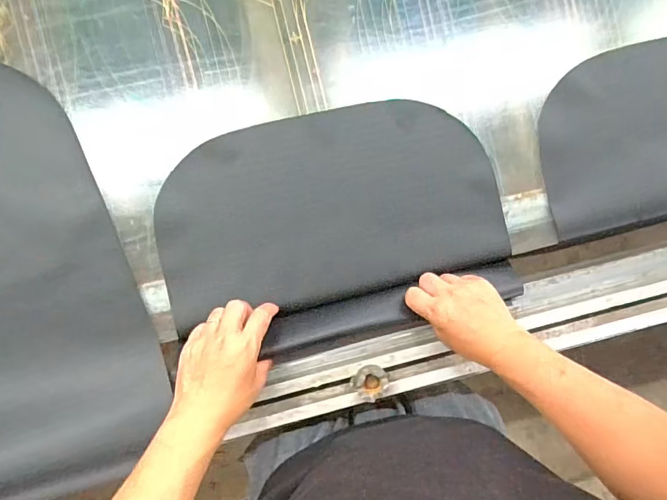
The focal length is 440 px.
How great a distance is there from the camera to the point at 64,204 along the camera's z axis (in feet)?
1.79

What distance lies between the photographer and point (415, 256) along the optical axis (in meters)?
0.56

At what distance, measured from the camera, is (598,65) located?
1.830ft

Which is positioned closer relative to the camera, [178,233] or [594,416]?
[594,416]

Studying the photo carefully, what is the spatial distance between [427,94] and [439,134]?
5.3cm

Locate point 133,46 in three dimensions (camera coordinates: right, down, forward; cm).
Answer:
(-23.6, -24.3, 54.9)

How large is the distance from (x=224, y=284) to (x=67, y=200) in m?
0.20

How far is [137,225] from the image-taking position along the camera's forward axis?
54.7 centimetres

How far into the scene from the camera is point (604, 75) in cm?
56.3

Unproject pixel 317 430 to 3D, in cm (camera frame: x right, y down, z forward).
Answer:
(-1.8, 22.6, 56.0)

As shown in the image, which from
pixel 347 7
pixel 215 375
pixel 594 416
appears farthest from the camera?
pixel 347 7

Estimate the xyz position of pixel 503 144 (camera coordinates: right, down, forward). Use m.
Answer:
(0.217, -0.136, 0.552)

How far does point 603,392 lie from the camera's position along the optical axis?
0.37 metres

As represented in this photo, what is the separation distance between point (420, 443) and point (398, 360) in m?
0.16

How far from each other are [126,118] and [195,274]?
0.20 metres

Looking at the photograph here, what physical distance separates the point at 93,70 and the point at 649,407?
67.0cm

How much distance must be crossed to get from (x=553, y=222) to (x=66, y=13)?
0.64 m

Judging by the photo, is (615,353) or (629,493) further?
(615,353)

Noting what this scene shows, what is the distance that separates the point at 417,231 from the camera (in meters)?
0.56

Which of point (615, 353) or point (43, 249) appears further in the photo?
point (615, 353)

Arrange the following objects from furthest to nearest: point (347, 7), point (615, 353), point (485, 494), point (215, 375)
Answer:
point (615, 353) > point (347, 7) > point (215, 375) > point (485, 494)

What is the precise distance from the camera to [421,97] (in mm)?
551

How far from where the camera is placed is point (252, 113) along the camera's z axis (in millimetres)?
547
